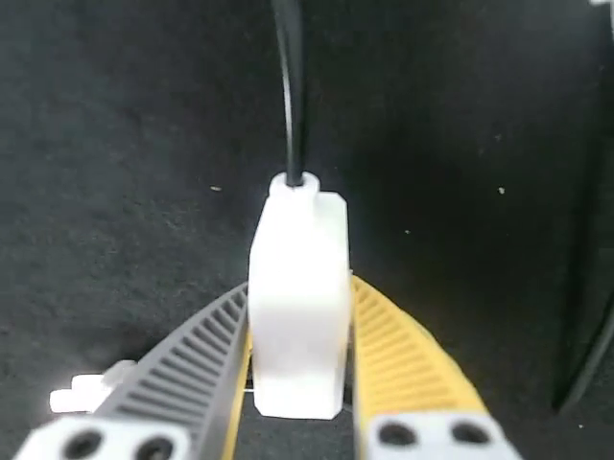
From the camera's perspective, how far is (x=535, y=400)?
144 mm

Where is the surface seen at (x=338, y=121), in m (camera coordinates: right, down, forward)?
(0.012, -0.029, 0.122)

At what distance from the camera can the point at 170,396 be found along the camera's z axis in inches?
3.30

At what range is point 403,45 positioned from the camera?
4.52 inches

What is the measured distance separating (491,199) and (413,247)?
2.6cm

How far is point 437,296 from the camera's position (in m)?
0.136

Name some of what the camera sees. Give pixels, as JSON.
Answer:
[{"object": "black cord", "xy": [289, 87]}]

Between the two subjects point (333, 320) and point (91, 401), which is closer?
point (333, 320)

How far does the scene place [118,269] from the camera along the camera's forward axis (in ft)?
0.466

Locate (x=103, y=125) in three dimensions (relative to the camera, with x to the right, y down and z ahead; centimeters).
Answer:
(-5.6, -2.9, 12.8)

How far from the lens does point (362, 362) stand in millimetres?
96

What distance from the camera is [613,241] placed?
0.414ft

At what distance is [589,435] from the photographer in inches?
5.77

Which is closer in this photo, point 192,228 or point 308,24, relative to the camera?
point 308,24

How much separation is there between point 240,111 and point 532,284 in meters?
0.101
